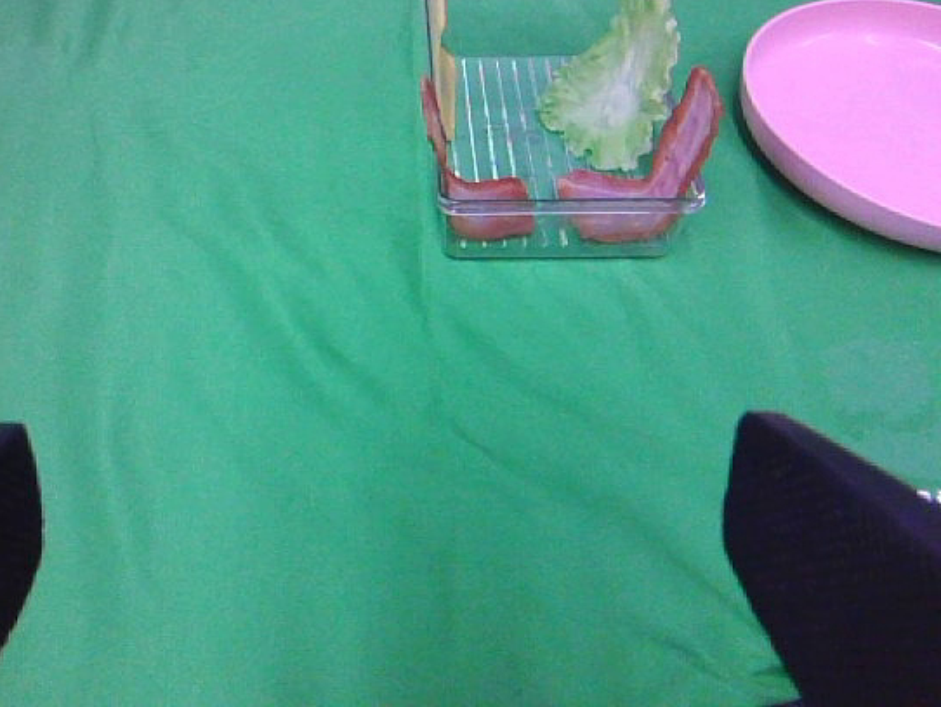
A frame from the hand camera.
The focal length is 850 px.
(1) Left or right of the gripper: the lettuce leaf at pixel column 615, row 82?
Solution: right
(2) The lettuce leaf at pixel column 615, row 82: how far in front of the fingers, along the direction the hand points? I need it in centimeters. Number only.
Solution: 41.7
